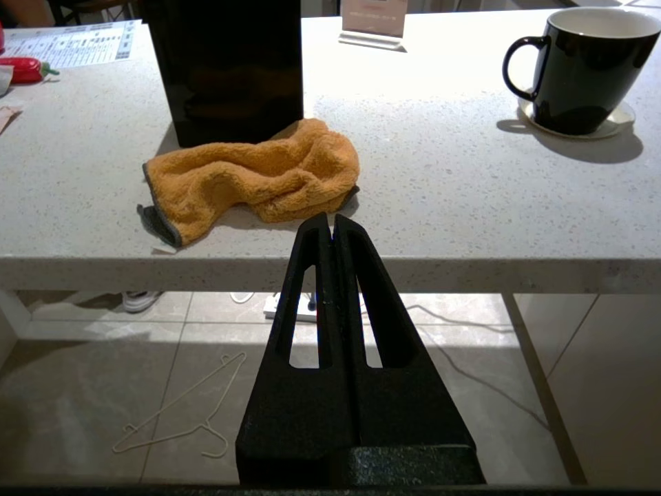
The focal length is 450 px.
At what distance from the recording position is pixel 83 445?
3.351 feet

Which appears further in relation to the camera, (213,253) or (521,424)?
(521,424)

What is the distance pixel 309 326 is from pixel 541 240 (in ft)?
3.19

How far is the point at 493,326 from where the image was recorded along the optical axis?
4.270 ft

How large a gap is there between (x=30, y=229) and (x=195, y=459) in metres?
0.84

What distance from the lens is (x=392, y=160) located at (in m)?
0.43

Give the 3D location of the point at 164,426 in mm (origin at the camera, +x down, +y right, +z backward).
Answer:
(442, -412, -1067)

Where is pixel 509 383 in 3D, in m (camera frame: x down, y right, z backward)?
(0.350, 0.462, -1.184)

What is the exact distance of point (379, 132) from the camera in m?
0.47

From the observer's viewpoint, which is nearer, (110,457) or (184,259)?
(184,259)

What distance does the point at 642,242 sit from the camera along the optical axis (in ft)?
1.15

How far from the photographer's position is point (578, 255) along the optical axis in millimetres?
340

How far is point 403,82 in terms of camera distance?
57.1cm

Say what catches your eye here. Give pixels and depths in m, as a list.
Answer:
- printed sheet [71, 47]: 0.684 m

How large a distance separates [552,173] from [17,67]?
2.164 ft

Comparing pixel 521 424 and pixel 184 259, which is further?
pixel 521 424

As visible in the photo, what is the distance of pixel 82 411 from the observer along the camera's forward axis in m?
1.08

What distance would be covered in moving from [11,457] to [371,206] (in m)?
1.14
